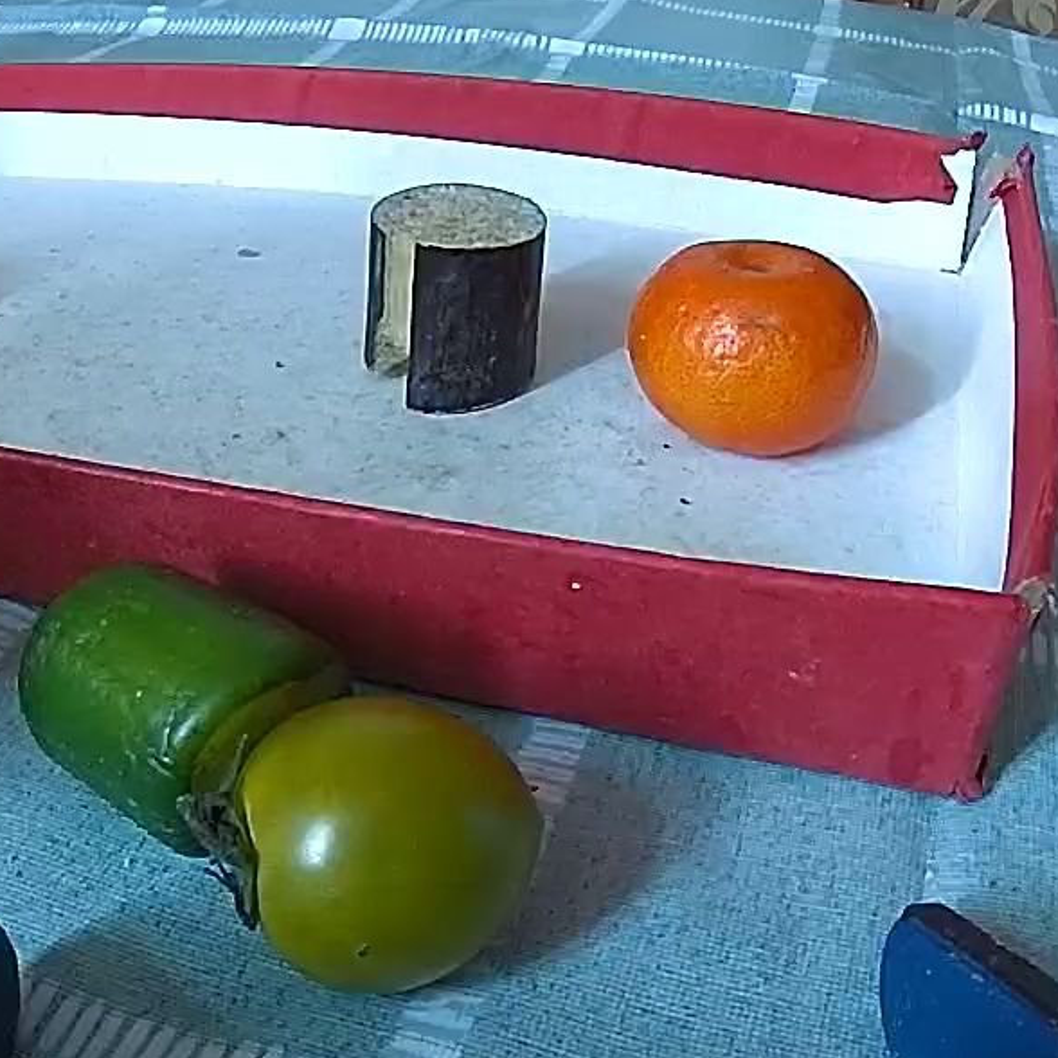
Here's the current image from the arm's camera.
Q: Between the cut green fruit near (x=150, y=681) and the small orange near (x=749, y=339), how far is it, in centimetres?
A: 12.5 cm.
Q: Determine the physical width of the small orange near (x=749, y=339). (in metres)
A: 0.045 m.
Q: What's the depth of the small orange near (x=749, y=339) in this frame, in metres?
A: 0.226 m.
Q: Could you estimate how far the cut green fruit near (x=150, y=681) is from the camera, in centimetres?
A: 15.5 cm.
